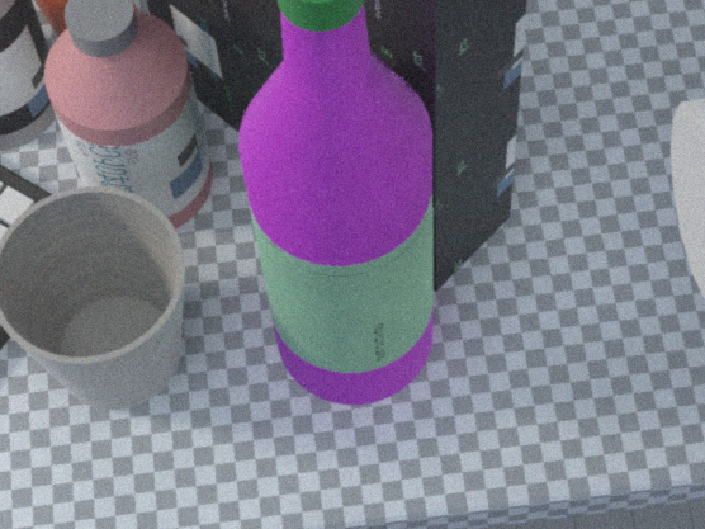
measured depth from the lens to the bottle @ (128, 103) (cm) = 80.1
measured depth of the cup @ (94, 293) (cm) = 87.5
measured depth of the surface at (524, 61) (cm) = 93.6
